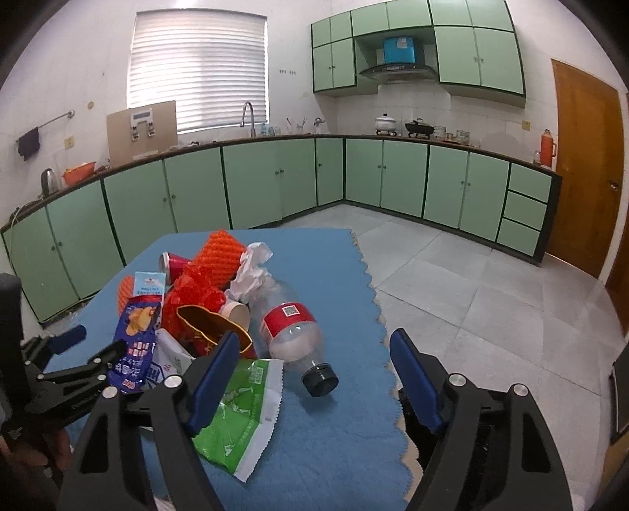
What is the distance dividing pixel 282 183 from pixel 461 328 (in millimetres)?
1698

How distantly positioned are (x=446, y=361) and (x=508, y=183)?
1483mm

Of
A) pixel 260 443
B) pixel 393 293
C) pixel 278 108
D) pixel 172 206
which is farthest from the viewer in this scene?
pixel 278 108

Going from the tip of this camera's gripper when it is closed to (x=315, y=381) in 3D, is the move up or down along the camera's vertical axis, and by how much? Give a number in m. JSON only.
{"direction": "down", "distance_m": 0.061}

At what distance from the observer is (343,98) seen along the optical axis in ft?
8.42

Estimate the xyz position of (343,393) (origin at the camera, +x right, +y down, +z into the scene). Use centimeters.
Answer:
(2.7, 12.3, 21.3)

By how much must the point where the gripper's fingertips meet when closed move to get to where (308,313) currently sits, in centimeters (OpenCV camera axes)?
(-0.9, 1.0, 11.3)

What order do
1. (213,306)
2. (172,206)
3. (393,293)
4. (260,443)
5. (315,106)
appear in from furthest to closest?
(315,106) > (172,206) > (393,293) > (213,306) > (260,443)

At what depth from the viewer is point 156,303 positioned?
0.23m

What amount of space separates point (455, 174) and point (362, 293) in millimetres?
1848

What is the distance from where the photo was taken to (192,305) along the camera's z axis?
0.693 ft

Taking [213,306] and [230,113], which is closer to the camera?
[213,306]

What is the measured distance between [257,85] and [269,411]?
2642 mm

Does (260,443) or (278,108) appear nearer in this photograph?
(260,443)

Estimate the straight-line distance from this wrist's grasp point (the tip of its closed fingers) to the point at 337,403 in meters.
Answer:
0.12

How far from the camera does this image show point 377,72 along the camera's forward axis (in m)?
1.72

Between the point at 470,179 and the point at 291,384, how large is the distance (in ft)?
6.57

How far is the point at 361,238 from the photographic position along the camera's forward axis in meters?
1.78

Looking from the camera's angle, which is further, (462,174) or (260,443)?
(462,174)

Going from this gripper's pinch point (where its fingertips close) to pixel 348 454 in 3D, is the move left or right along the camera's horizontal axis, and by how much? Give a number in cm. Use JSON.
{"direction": "right", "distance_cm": 2.7}

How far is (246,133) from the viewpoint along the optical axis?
2.02m

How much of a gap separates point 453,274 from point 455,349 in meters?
0.62

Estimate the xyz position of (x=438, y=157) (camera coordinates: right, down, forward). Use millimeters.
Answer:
(1024, -911, 1665)

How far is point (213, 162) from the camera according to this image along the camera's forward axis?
1.45 meters

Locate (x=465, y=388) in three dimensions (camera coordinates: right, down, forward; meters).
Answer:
(0.054, 0.043, 0.066)

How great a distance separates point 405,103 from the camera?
2059 mm

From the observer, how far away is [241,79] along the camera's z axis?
172.8cm
